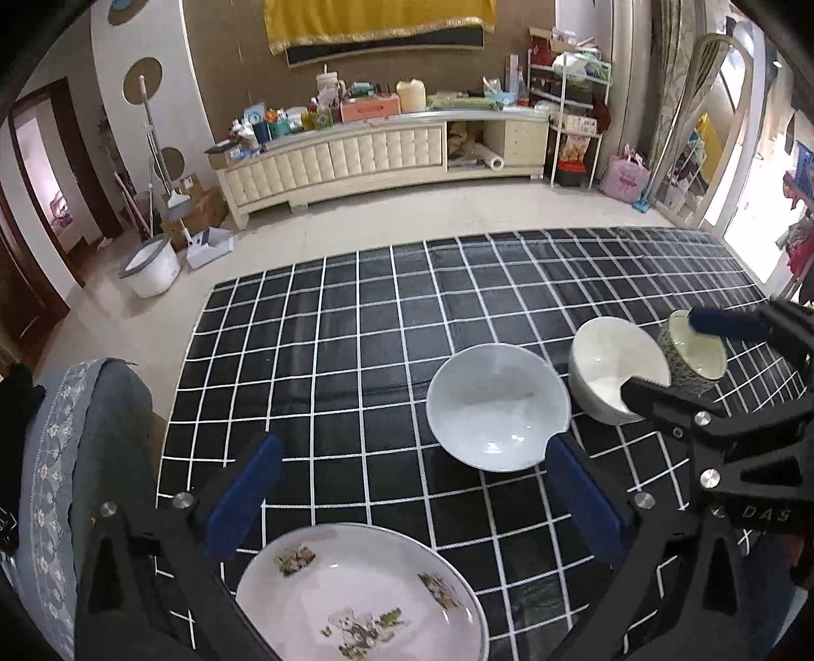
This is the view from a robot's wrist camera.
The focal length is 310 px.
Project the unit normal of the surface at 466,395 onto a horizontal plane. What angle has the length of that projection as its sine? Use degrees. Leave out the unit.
43
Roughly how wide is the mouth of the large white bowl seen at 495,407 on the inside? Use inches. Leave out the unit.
4
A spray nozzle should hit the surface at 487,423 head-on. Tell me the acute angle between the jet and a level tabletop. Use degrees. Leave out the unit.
73
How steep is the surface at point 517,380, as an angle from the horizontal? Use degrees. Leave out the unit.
55
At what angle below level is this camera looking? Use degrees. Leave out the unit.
50
